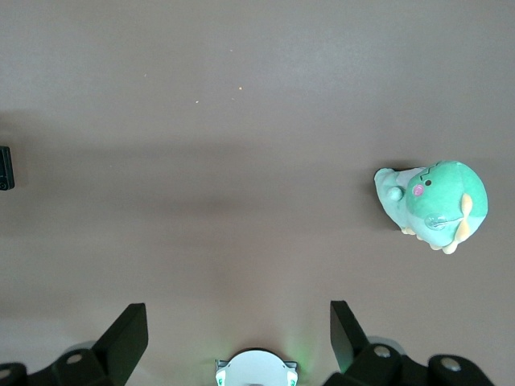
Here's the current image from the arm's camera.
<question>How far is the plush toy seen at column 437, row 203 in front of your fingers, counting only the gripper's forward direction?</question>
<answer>26.4 cm</answer>
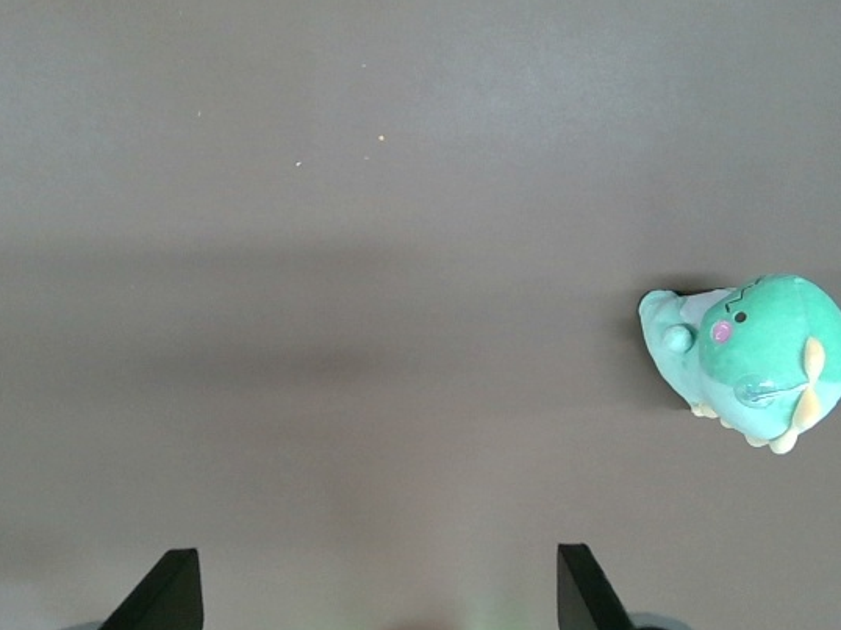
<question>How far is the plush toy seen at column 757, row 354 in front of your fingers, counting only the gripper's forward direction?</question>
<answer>27.0 cm</answer>
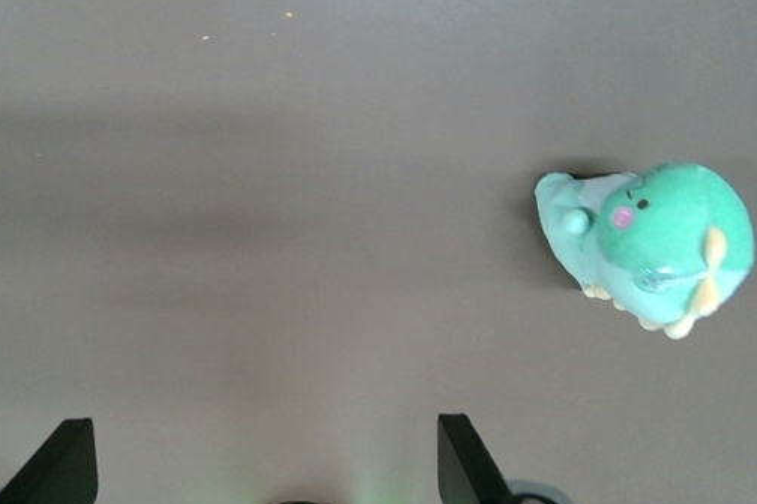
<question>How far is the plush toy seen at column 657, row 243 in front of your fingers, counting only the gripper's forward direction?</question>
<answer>26.0 cm</answer>
